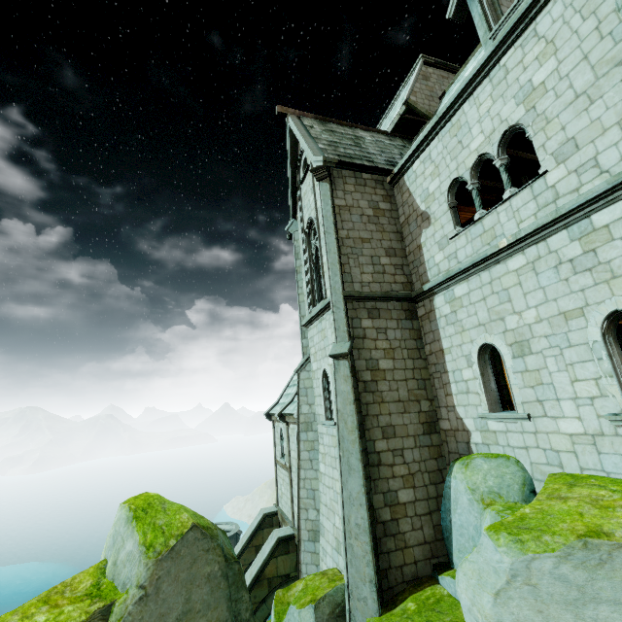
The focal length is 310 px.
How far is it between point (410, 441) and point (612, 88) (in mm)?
9730

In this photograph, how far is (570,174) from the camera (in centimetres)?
676

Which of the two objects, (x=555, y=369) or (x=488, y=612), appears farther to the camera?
(x=555, y=369)

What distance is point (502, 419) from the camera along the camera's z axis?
8.15 metres

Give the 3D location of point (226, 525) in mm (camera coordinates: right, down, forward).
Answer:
(-11640, 29673, 43062)

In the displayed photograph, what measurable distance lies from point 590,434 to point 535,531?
277 centimetres

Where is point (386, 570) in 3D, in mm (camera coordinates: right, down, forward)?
(2008, 6929, 8289)

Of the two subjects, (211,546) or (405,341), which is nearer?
(211,546)

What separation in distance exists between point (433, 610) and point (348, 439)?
13.1 ft

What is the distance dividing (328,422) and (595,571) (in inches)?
304

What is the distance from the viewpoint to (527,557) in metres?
4.59

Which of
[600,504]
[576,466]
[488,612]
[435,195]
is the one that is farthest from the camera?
[435,195]

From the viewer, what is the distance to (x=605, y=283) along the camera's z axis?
6125 mm

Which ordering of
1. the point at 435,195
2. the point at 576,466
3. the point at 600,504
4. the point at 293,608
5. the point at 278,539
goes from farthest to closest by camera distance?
the point at 278,539 → the point at 435,195 → the point at 293,608 → the point at 576,466 → the point at 600,504

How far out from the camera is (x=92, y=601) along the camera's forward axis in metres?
4.73

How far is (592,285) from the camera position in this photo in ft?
20.8

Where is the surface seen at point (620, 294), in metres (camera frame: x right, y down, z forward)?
(5.88, -0.30, 5.91)

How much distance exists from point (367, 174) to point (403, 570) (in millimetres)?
13491

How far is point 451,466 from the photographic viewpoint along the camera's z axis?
9047mm

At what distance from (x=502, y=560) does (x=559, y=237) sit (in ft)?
21.1

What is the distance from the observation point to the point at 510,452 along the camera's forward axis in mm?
7992

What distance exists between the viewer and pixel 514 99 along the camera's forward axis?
26.2 ft

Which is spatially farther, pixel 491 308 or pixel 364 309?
pixel 364 309
